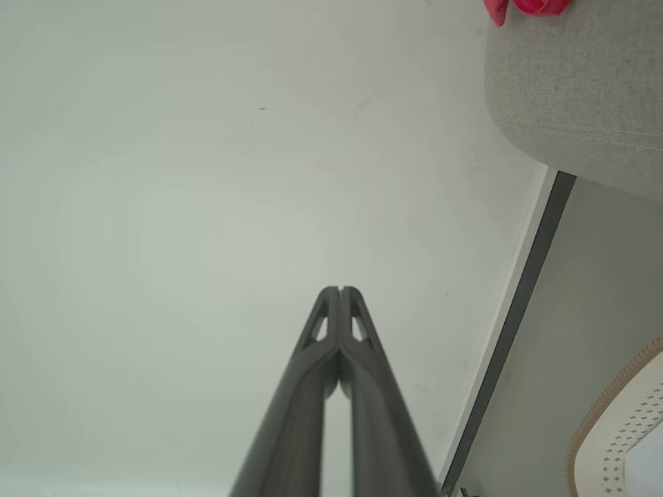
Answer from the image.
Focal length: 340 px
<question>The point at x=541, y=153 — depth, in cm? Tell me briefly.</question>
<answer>The point at x=541, y=153 is at a depth of 32.0 centimetres.</answer>
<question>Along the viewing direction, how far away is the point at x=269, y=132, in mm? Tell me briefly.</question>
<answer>In this image, the depth of the point at x=269, y=132 is roughly 600 millimetres.</answer>
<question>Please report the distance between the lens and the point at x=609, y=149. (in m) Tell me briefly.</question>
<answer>The estimated depth of the point at x=609, y=149 from the camera is 0.217 metres.</answer>
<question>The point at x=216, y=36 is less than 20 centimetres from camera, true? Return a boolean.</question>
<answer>false</answer>
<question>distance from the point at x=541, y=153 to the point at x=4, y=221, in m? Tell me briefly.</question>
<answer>From the point at x=541, y=153 to the point at x=4, y=221 it is 0.874 metres.</answer>
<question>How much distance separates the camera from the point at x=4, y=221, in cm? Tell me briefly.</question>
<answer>In camera coordinates, the point at x=4, y=221 has a depth of 63.1 centimetres.</answer>
